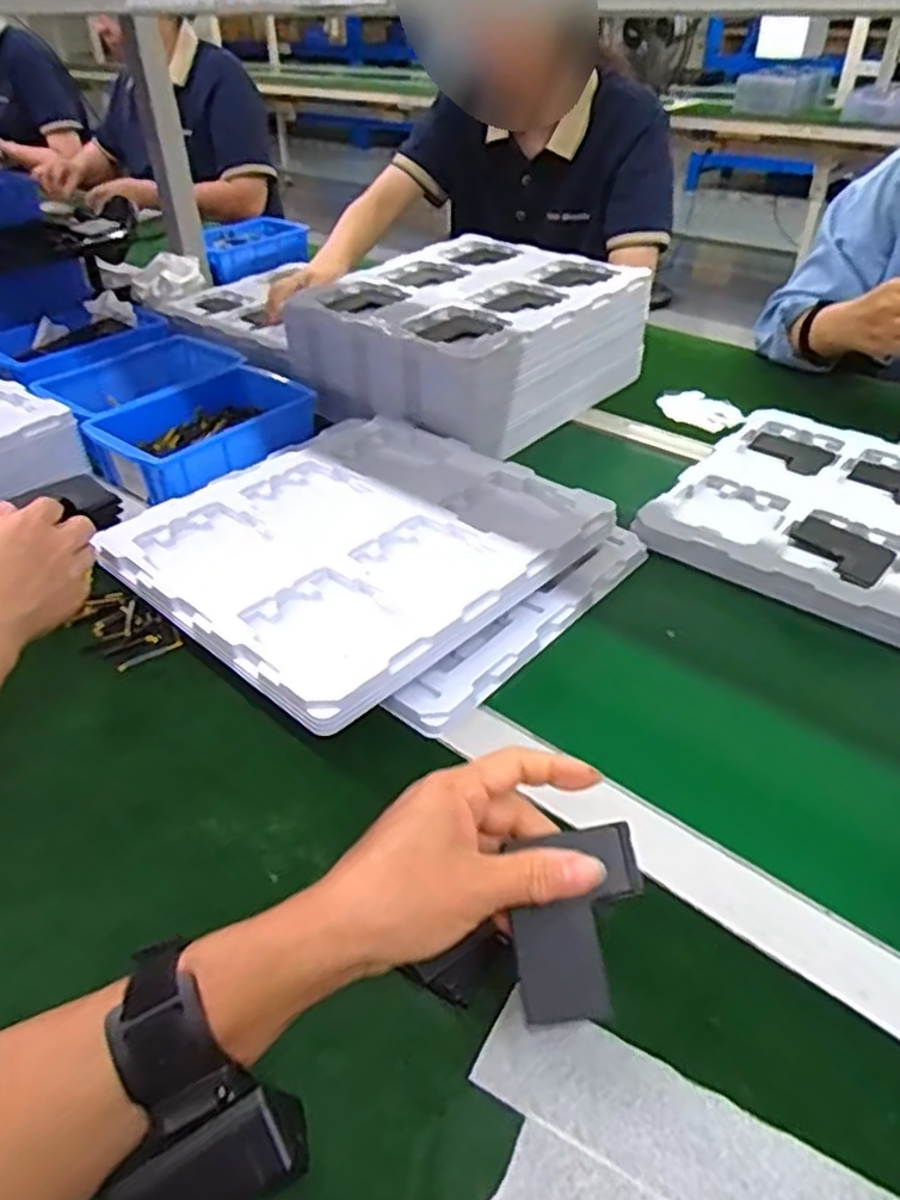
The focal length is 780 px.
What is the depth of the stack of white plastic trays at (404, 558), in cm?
63.5
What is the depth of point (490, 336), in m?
0.839
